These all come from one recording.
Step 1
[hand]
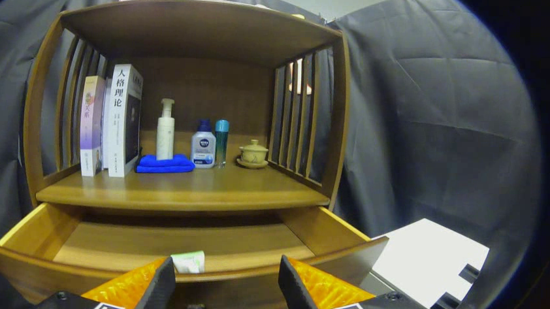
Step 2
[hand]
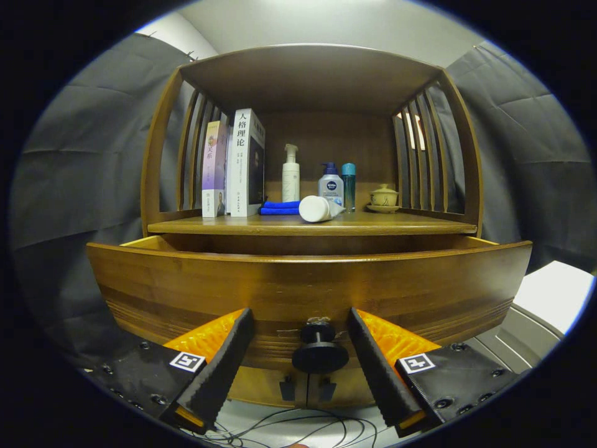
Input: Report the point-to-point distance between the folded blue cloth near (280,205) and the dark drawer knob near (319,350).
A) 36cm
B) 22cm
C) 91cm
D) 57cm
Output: A
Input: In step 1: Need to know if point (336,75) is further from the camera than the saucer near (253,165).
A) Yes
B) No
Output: B
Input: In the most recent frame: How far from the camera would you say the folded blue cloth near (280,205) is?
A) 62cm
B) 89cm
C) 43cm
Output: C
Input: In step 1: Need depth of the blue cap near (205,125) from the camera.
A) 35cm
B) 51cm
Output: B
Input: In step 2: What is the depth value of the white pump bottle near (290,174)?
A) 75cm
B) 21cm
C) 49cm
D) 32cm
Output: C
